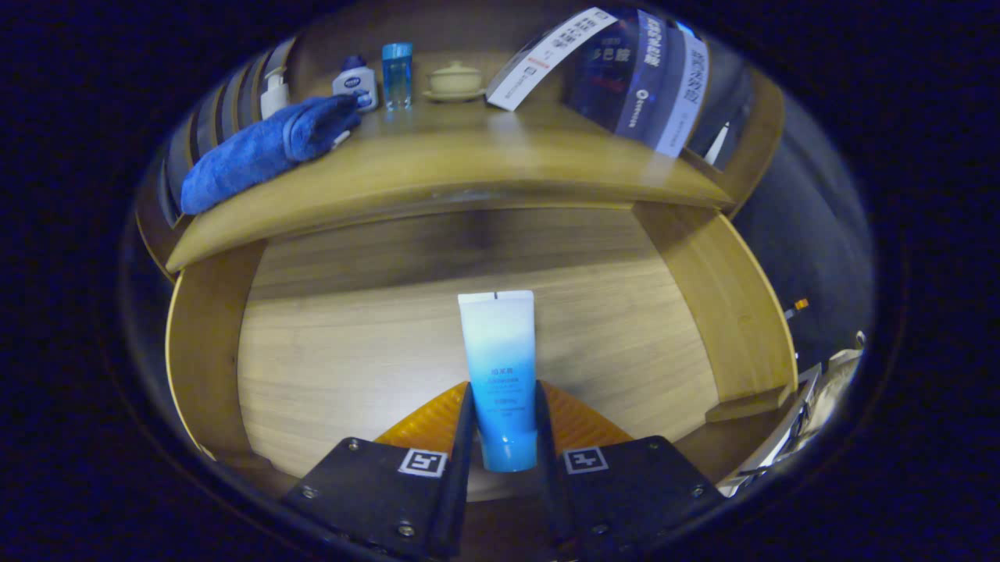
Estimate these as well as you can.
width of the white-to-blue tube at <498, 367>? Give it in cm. Around 3.4 cm
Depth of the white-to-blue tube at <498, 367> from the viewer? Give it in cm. Around 12.3 cm
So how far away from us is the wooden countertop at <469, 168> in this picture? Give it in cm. Around 12.8 cm
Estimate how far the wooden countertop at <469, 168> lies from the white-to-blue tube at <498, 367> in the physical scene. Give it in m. Around 0.125 m
